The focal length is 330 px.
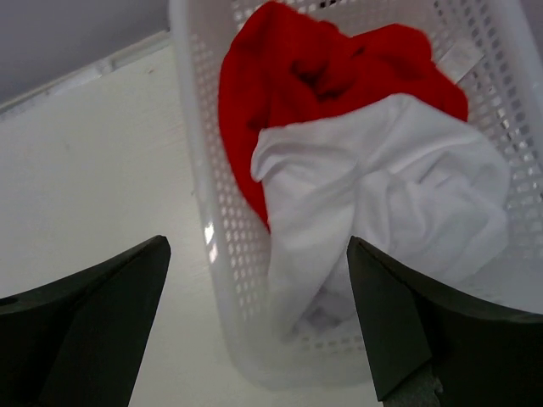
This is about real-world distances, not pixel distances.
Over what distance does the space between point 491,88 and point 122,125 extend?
1.225ft

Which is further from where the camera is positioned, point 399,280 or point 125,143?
point 125,143

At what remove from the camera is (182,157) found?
36.9 centimetres

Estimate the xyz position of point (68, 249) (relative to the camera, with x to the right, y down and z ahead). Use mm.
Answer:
(-229, 46, 371)

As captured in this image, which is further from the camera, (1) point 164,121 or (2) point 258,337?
(1) point 164,121

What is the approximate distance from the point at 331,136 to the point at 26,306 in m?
0.23

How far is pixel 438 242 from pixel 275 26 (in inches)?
8.13

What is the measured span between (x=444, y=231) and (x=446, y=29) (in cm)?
18.3

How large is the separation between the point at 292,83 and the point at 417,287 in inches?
8.06

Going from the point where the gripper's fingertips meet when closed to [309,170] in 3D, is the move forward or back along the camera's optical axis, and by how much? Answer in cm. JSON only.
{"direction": "forward", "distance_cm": 9.2}

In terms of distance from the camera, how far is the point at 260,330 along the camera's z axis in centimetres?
25.8

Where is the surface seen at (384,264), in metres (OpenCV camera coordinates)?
(0.037, 0.018, 0.108)

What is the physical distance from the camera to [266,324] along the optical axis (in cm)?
26.8

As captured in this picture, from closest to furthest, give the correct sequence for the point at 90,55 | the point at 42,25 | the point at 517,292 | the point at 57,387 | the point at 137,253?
1. the point at 57,387
2. the point at 137,253
3. the point at 517,292
4. the point at 42,25
5. the point at 90,55

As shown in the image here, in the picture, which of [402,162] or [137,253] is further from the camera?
[402,162]

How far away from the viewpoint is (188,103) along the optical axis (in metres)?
0.27

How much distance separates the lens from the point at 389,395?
0.325ft

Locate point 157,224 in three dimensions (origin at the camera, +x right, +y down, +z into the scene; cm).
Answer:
(-12.5, 1.7, 36.3)

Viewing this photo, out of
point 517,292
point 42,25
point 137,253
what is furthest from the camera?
point 42,25

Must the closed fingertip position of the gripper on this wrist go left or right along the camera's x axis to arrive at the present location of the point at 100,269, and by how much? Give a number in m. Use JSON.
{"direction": "left", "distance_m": 0.046}

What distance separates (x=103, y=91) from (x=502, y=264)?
455 millimetres

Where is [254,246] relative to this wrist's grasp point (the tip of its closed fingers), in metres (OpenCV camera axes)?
(-0.008, 0.016, 0.140)

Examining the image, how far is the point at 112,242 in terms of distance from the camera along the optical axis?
36.6cm

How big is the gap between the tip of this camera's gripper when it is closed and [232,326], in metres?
0.11

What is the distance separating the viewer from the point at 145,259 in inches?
4.81

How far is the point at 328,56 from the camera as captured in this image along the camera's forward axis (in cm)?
27.5

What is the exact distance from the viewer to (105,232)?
36.8 centimetres
